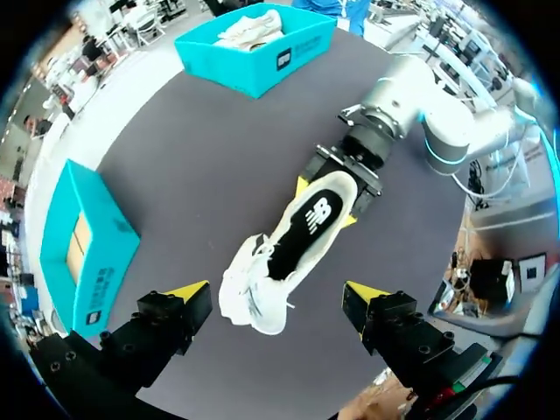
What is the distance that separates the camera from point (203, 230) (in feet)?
1.076

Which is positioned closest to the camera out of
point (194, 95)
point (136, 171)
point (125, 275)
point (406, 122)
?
point (406, 122)

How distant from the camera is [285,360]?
286 mm

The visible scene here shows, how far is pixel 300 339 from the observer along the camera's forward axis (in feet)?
0.967

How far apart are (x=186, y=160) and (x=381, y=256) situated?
17.74 inches

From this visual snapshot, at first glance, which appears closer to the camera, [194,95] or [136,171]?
[136,171]

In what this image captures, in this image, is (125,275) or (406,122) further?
(125,275)

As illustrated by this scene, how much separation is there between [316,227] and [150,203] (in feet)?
1.127

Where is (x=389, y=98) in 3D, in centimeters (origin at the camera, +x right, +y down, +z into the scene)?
(17.8, -18.5, 21.2)

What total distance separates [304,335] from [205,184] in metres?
0.353

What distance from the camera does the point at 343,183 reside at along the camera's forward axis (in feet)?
0.800

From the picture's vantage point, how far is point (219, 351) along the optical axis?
287 mm

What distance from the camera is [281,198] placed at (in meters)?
0.339

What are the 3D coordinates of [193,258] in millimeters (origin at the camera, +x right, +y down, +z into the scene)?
(-160, 84, 319)

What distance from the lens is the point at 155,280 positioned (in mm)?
308

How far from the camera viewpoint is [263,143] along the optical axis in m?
0.358

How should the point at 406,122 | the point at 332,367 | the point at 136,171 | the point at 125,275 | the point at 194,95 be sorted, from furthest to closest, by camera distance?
the point at 194,95, the point at 136,171, the point at 125,275, the point at 332,367, the point at 406,122

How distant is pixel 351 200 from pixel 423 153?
351 millimetres

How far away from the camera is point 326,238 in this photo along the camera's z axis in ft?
0.827

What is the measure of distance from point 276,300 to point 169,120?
0.472 meters

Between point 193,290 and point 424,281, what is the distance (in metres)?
0.464

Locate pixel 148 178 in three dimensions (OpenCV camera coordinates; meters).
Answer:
(-0.297, -0.081, 0.343)

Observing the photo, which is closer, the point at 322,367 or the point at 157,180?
the point at 322,367
